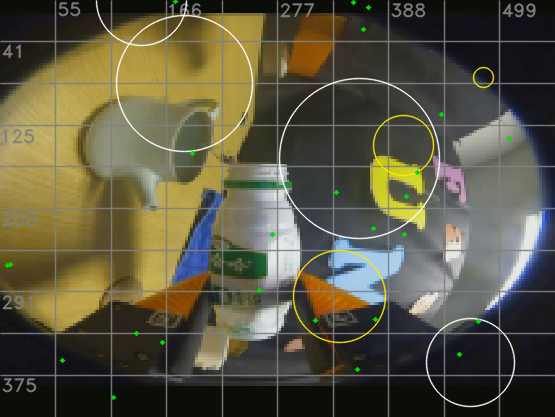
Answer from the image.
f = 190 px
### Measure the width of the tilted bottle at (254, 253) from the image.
53 mm

